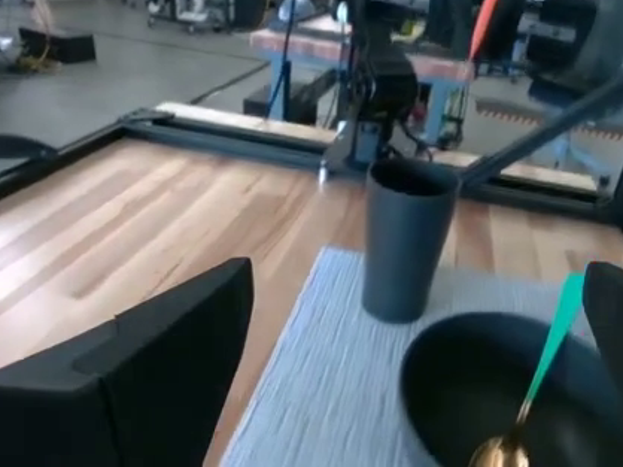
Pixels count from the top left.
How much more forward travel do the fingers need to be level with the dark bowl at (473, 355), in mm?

184 mm

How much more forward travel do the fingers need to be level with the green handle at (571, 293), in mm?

188 mm

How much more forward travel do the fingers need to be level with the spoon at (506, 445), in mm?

135 mm

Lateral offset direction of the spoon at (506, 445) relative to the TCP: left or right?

Right

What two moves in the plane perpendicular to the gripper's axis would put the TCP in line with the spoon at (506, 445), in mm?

65 mm right and 191 mm down

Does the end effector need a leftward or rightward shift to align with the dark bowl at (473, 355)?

Right

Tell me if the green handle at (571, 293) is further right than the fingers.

Yes

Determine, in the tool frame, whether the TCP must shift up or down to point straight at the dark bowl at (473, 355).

Down

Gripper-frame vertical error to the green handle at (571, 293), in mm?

113 mm down

